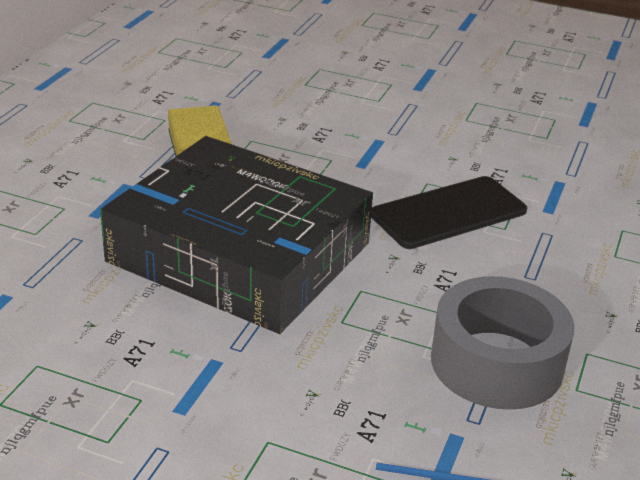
Next: the spot at (x=307, y=186) or the spot at (x=180, y=111), which is closer to the camera?
spot at (x=307, y=186)
Give me the range from the camera to the spot at (x=494, y=174). I need it in millimeters. Roughly is fine. Number only.
1091
Checking: how far is the box at (x=238, y=231) from the phone at (x=447, y=212) (millimeters)? Roughly is fine. Number only.
235
Camera-to-phone at (x=447, y=212) range (millimeters)? Roughly is fine. Number only.
1012
What is the depth value of the spot at (x=423, y=318) (millimeters)? Roughly is fine. Number only.
888
What's the range from the camera to the box at (x=238, y=231) (millimeters)? Roughly is fine. Number only.
881
what's the real distance the spot at (x=201, y=198) to the spot at (x=423, y=318)
I need it in millimeters. Roughly is fine. Number only.
223
Need depth of the spot at (x=201, y=198) from the camera. I need it in millimeters. Roughly is fine. Number only.
921
